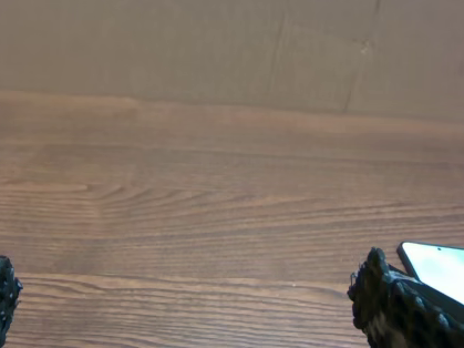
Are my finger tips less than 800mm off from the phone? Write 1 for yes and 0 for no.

1

